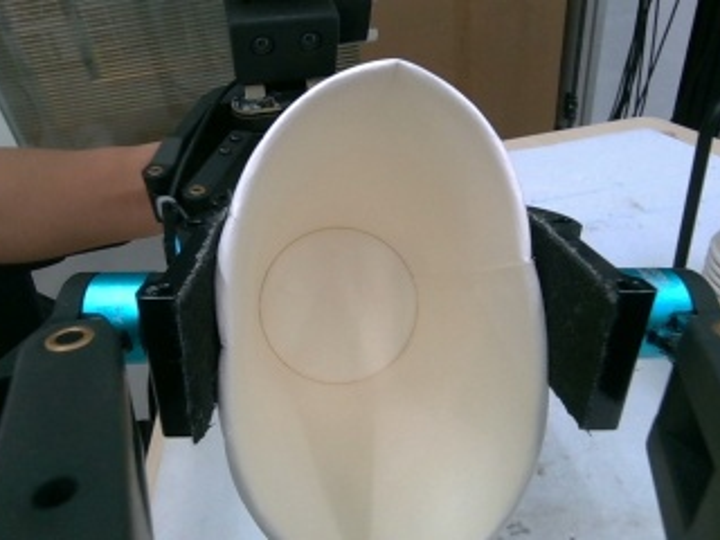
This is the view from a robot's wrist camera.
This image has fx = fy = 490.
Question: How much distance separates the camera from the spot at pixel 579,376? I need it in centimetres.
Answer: 9.1 cm.

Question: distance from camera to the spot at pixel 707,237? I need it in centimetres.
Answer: 37.5 cm.

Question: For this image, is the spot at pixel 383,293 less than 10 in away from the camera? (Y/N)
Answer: Y.

